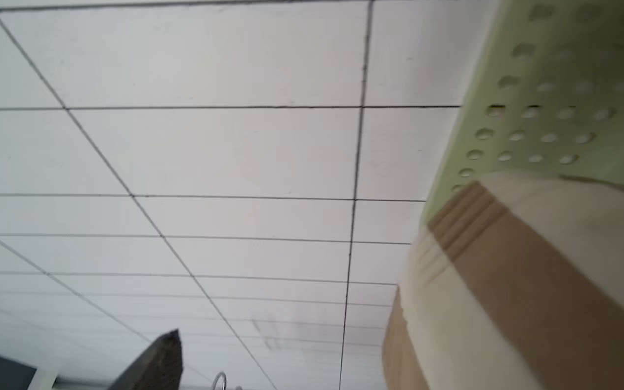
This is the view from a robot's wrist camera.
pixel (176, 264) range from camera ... 337 mm
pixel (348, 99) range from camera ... 163 mm
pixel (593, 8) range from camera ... 111 mm
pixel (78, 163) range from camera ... 214 mm
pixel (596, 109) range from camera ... 146 mm
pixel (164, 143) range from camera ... 196 mm
